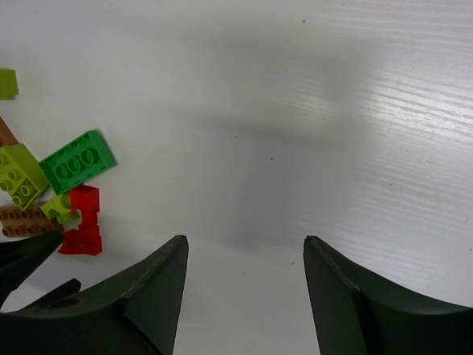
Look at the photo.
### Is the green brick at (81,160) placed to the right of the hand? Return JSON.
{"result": false}

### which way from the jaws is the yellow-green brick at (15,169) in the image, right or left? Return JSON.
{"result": "left"}

